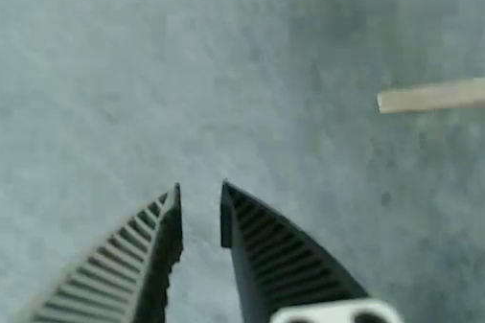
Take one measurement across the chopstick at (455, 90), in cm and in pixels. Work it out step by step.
True span ~ 1.9 cm
Opposite edges: (454, 81), (458, 107)
Span in pixels = sqrt((458 - 454)**2 + (107 - 81)**2) = 26 px
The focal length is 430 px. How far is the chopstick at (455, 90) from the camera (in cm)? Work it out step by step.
Distance = focal length * true span / span in pixels = 430 * 1.9 / 26 = 31.4 cm
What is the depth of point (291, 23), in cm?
34.1
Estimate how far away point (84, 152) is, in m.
0.356
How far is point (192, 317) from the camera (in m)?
0.314
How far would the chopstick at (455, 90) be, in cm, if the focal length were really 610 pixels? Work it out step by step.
Distance = focal length * true span / span in pixels = 610 * 1.9 / 26 = 44.6 cm
